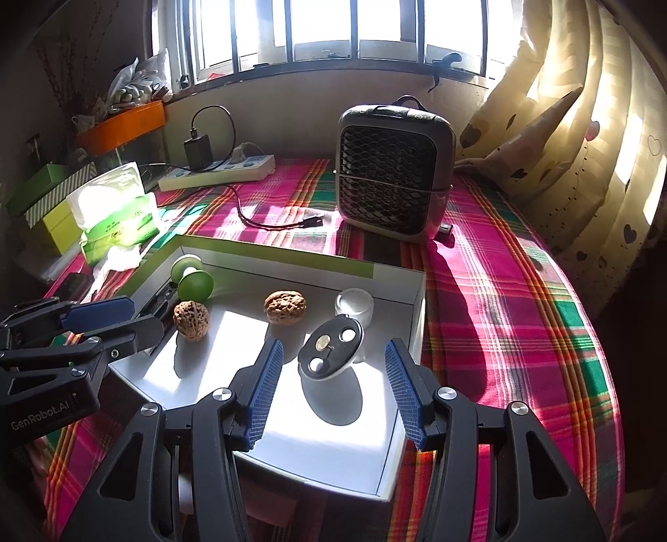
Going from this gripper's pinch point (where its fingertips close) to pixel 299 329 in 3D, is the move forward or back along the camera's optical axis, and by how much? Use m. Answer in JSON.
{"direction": "forward", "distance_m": 0.054}

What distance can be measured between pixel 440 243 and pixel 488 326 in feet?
0.37

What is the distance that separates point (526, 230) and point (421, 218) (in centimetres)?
21.1

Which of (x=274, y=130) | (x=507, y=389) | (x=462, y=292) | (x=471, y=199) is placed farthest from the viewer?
(x=274, y=130)

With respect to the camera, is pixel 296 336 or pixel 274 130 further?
pixel 274 130

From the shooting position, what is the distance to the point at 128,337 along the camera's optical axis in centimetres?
10.2

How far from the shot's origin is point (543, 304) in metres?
0.19

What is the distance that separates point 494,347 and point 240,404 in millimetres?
180

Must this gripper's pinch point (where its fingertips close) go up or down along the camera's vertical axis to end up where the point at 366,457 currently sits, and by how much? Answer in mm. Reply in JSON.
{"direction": "down", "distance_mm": 62}

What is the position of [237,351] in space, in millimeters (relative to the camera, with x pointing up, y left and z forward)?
(-51, 67, 171)

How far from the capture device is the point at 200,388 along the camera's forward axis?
5.83 inches

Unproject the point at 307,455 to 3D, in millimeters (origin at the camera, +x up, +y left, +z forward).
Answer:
(-98, 13, 119)

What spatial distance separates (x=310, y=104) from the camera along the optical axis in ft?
1.49

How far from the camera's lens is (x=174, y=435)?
0.06m

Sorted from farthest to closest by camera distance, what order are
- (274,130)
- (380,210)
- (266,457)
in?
(274,130) > (380,210) > (266,457)

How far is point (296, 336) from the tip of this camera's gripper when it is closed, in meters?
0.06

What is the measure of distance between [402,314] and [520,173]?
42.6 cm

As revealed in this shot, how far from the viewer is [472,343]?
168mm

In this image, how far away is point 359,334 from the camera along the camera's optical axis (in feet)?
0.49

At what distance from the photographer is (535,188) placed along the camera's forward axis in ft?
1.24

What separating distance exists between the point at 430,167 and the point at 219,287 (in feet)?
0.70

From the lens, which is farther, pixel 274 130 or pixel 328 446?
pixel 274 130

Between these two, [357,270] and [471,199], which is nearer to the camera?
[357,270]

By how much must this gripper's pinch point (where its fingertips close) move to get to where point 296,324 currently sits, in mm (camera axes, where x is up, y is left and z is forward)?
(4, 27, 58)

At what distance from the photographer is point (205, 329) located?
0.17m

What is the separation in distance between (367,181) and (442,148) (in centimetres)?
8.0

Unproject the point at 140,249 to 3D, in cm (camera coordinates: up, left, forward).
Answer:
(4.1, 25.9, 27.8)
